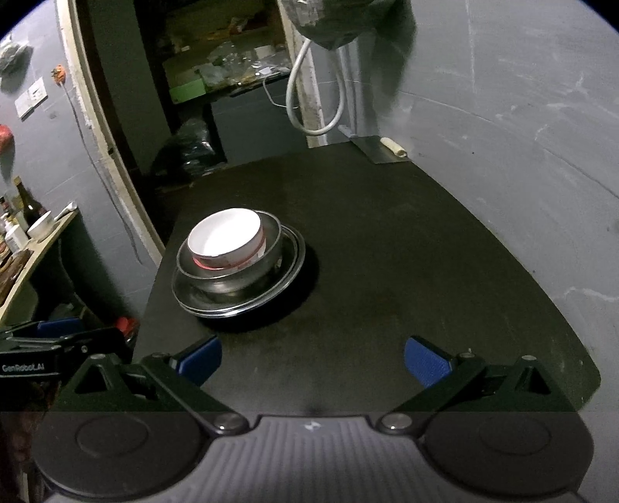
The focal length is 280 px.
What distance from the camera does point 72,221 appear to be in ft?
2.76

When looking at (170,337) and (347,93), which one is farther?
(347,93)

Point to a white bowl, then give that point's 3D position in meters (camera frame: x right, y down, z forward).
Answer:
(226, 238), at (-0.093, -0.032, 0.295)

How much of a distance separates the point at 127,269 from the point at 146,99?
130.1 cm

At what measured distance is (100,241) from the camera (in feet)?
3.06

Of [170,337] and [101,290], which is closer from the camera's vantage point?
[170,337]

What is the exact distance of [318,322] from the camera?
0.28 metres

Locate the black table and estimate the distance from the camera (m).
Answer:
(426, 248), 0.337 m

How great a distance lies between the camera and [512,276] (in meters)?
0.28

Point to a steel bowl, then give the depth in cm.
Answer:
(271, 248), 30.0 cm

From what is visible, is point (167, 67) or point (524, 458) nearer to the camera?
point (524, 458)

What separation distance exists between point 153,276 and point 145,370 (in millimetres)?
1226

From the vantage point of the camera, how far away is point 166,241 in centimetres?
113.4

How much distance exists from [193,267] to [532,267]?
1.296ft

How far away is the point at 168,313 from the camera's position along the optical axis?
0.33 m

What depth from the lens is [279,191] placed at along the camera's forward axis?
20.23 inches

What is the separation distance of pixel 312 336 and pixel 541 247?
0.905ft

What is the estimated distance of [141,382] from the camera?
0.07 metres

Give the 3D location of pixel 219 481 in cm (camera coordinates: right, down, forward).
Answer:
(-1.6, 3.6, 3.6)

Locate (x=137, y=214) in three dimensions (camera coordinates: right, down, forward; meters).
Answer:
(-0.677, -0.205, 0.937)
